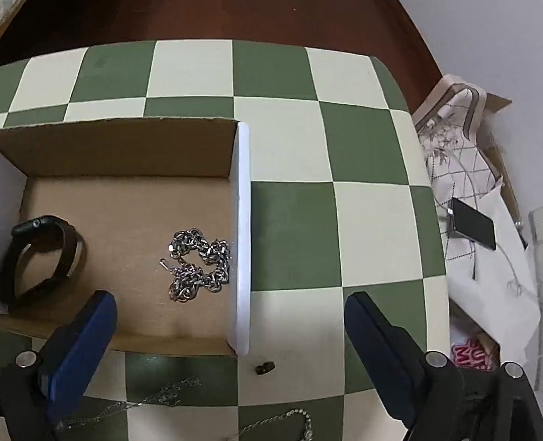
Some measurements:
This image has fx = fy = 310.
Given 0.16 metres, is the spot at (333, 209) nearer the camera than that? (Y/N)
N
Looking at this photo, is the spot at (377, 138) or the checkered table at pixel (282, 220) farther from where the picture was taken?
The spot at (377, 138)
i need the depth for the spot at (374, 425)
19.3 centimetres
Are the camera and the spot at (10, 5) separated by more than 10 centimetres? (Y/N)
Y
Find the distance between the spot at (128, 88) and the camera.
23.8 centimetres
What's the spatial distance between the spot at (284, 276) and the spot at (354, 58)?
24.1 centimetres
